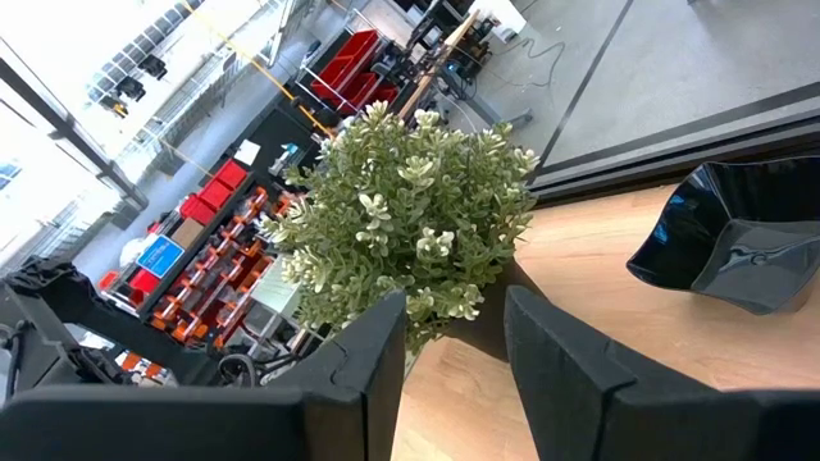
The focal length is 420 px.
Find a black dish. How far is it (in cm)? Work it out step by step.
Position in the image: (730, 249)
Edges: (723, 164), (723, 299)
Apparent size = 299 - 164 = 135 px
Real size ~ 8.0 cm
Distance = focal length * real size / apparent size = 420 * 8.0 / 135 = 24.9 cm
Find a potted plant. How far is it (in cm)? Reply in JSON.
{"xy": [408, 222], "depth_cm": 24.7}
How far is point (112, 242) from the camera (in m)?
3.470
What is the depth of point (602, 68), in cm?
252.4
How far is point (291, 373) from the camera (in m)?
0.063
